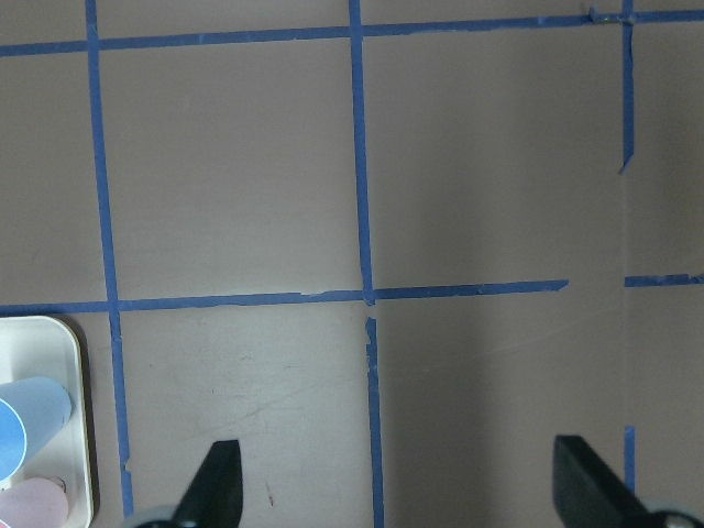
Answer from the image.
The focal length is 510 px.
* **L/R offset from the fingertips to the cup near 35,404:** 28 cm left
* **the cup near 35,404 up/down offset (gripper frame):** 9 cm down
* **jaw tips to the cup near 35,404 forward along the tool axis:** 26 cm
